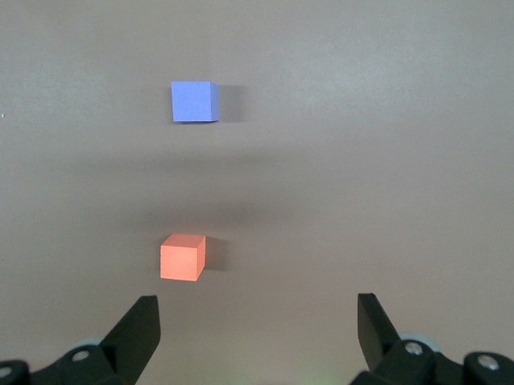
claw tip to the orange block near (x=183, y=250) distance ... 17.0 in
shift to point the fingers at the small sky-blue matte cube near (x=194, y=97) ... left: 4.6 in / up: 5.5 in
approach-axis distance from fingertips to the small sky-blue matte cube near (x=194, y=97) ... 14.4 in
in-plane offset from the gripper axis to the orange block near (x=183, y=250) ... left: 5.9 in / down: 4.3 in
